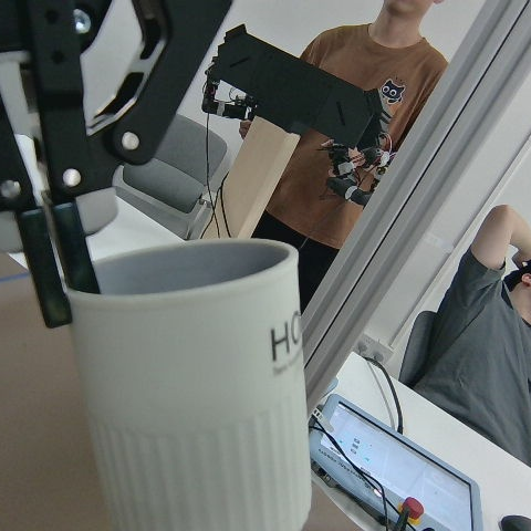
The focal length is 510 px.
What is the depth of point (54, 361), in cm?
59.2
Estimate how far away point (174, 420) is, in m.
0.151
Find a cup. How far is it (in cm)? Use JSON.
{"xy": [188, 345], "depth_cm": 14.9}
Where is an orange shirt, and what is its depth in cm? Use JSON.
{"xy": [405, 74], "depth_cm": 154.2}
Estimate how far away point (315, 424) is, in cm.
85.3
